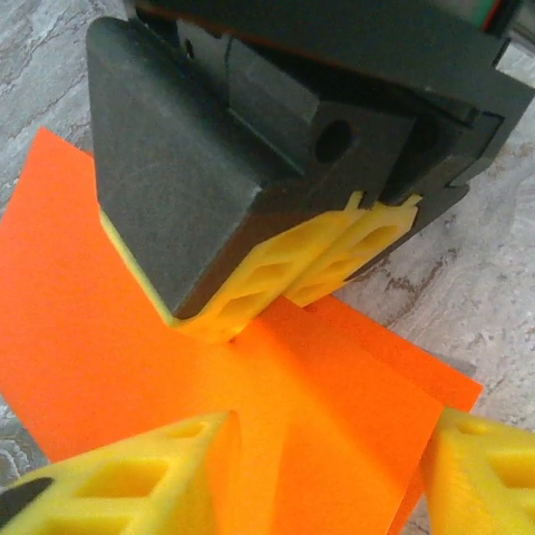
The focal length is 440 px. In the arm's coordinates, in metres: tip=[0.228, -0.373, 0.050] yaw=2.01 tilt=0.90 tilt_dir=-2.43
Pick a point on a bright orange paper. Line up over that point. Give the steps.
Bright orange paper: at (338, 415)
Spot straight below the gripper: (326, 432)
Error right in the image ≈ 0.004 m
Error up in the image ≈ 0.002 m
Image right, in the arm's axes = (cos(yaw), sin(yaw)) = (cos(2.01), sin(2.01)) = (-0.425, 0.905)
Image up, in the arm's axes = (-sin(yaw), cos(yaw)) = (-0.905, -0.425)
Move = error right × image right + error up × image up = 0.004 × (-0.425, 0.905) + 0.002 × (-0.905, -0.425) = (-0.004, 0.003) m
New position = tip + move = (0.228, -0.373) + (-0.004, 0.003) = (0.224, -0.370) m
Length of the move = √((-0.004)² + 0.003²) = 0.005 m
Lined up before moving (within 0.02 m)? 0.005 < 0.02, so yes
